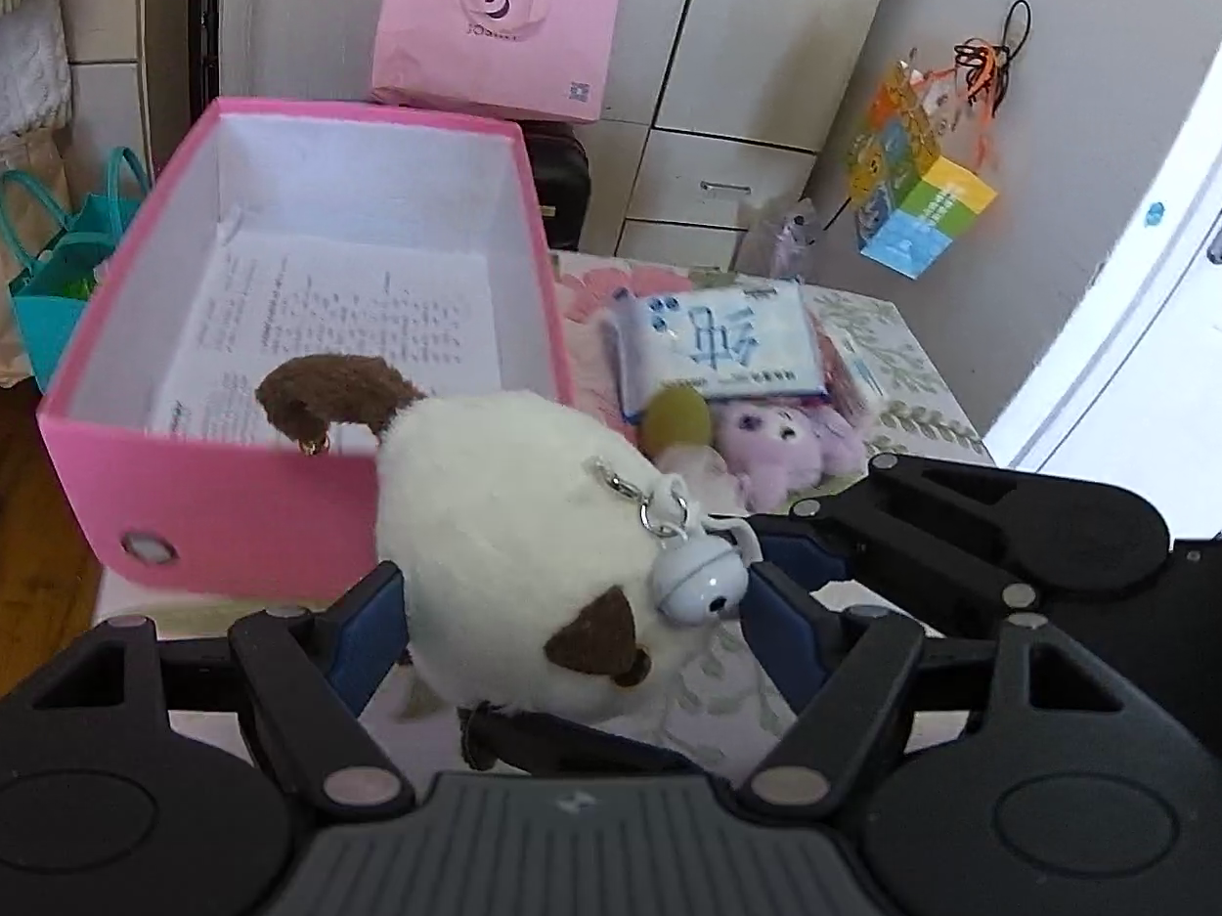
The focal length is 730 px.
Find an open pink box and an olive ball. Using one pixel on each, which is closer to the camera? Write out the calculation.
Open pink box: at (212, 506), depth ≈ 24.7 cm
Olive ball: at (676, 418), depth ≈ 40.0 cm
Compare the depths: 24.7 < 40.0
Closer to the camera: open pink box
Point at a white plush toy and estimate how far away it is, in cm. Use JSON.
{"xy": [505, 545], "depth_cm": 14.0}
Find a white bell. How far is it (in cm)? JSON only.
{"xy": [696, 580], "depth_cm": 13.3}
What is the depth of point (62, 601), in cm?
86.8
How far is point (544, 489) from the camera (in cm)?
14.6
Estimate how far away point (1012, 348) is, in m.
0.807
